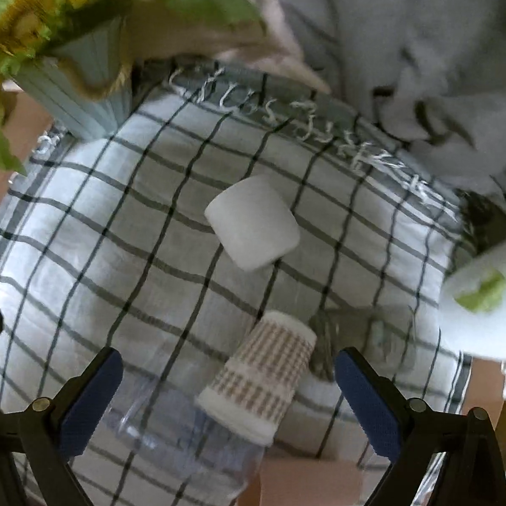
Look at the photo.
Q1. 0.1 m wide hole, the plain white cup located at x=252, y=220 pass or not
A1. Yep

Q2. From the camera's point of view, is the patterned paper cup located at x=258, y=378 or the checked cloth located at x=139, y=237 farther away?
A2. The checked cloth

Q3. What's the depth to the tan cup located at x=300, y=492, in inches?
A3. 5.9 in

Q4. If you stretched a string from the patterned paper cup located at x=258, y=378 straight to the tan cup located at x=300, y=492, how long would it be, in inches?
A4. 4.4 in

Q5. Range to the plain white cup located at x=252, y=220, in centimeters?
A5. 19.7 cm

